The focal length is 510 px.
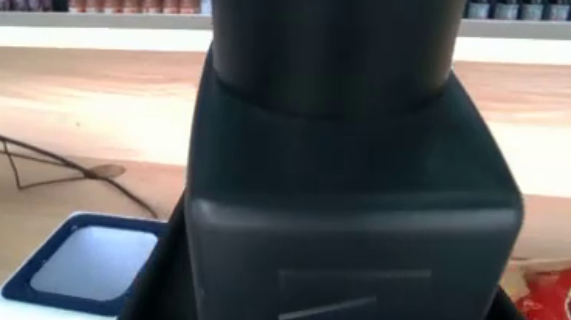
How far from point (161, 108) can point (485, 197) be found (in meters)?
0.568

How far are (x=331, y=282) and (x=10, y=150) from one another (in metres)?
0.689

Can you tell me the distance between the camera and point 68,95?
2.000ft

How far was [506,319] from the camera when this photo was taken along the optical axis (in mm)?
84

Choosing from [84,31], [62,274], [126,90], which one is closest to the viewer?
[62,274]

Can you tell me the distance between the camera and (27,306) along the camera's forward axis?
273 mm

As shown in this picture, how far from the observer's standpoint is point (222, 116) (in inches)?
2.50

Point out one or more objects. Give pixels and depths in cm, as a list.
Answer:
- bottle (339, 237): 5.3 cm

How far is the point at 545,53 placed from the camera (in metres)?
0.409

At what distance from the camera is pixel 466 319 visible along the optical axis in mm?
60

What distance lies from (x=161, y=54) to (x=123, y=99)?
7.8 cm

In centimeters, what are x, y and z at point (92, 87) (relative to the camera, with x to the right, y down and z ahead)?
(-23.1, -8.6, 60.0)

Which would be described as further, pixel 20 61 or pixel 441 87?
pixel 20 61

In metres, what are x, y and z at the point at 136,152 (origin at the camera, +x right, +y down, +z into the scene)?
(-0.185, -0.008, 0.620)

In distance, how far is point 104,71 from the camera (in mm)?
589

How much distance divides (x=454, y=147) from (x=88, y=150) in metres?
0.632

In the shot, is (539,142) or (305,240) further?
(539,142)

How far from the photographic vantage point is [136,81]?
586 mm
